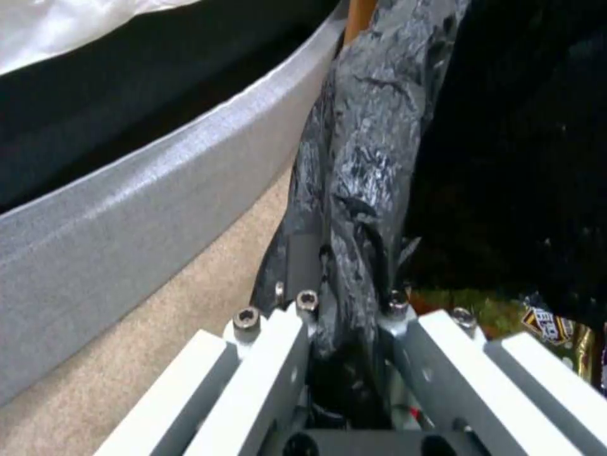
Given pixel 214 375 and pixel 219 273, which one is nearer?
pixel 214 375

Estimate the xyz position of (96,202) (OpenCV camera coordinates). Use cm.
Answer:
(-24.4, -2.3, 35.8)

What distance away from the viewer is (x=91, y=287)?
396 mm

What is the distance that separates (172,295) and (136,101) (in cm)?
23.7

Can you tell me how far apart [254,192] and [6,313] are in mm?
382

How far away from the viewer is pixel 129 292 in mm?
453

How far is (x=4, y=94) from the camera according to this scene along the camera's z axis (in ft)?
0.875

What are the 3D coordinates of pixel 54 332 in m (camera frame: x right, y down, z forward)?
(-0.316, 0.098, 0.385)

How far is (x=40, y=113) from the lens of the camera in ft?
0.972

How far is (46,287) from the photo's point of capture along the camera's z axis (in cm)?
34.9

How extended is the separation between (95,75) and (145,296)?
0.260m

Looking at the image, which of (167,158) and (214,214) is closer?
(167,158)

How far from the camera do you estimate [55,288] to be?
35.7 centimetres

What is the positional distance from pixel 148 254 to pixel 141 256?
0.43 inches

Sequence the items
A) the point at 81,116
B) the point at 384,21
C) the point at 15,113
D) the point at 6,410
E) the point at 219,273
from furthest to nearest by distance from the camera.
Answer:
the point at 219,273 → the point at 6,410 → the point at 81,116 → the point at 15,113 → the point at 384,21

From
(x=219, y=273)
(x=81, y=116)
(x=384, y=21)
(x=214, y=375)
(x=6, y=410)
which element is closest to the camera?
(x=214, y=375)

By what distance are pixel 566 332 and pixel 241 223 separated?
0.504 meters

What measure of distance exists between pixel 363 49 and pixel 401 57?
0.049 ft

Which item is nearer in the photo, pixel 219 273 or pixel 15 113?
pixel 15 113

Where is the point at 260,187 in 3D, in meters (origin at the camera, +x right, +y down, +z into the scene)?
(-0.089, -0.062, 0.624)

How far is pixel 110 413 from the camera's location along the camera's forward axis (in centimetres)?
39.8

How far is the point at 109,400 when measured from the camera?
406 millimetres

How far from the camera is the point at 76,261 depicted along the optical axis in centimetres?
36.3
